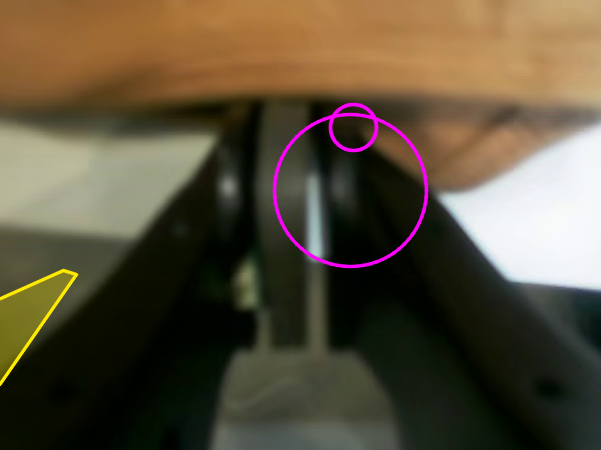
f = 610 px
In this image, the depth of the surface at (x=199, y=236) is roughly 81 millimeters.
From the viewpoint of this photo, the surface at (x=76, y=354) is 63 millimeters away.
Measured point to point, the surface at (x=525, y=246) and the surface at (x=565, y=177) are 21 millimeters apart.
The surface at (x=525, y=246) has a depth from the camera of 159 millimeters.
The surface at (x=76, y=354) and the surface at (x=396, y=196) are 47 millimeters apart.
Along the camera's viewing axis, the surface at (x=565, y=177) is 148 millimeters out.
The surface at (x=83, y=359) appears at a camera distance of 62 millimeters.
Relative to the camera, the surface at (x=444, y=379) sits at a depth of 69 millimeters.
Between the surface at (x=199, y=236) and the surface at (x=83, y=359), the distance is 24 millimeters.
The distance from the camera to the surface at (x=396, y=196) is 87 millimeters.
